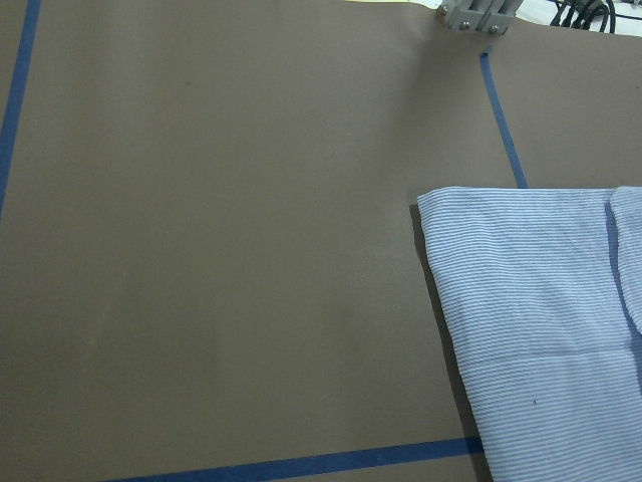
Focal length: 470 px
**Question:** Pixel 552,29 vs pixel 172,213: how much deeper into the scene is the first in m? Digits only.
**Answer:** 0.174

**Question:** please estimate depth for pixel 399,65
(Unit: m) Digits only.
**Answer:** 0.416

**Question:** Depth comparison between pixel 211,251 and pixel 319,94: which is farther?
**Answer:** pixel 319,94

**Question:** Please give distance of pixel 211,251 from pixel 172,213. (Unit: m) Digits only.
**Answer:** 0.038

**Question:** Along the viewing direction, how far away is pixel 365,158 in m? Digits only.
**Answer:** 0.366

